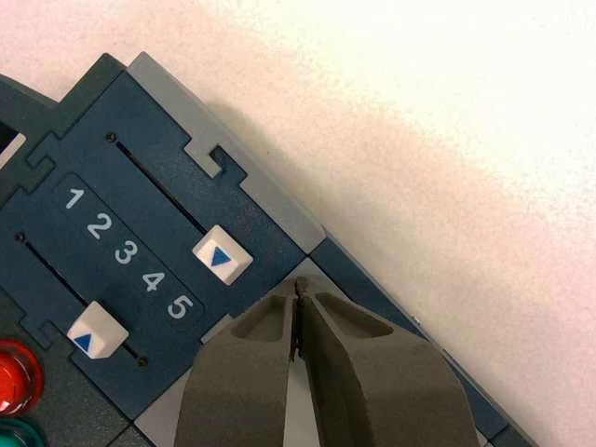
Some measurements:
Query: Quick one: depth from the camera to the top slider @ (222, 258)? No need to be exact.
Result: Roughly 14 centimeters from the viewpoint.
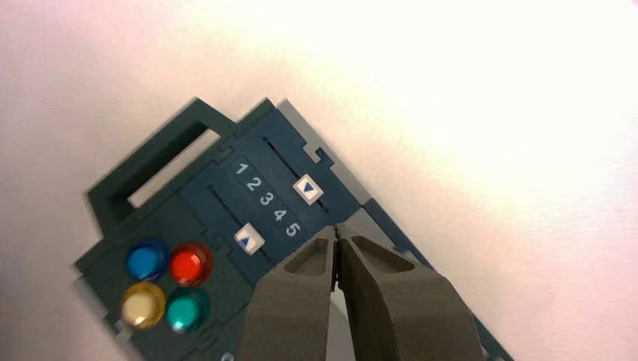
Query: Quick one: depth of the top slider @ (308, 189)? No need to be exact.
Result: Roughly 23 centimeters from the viewpoint.
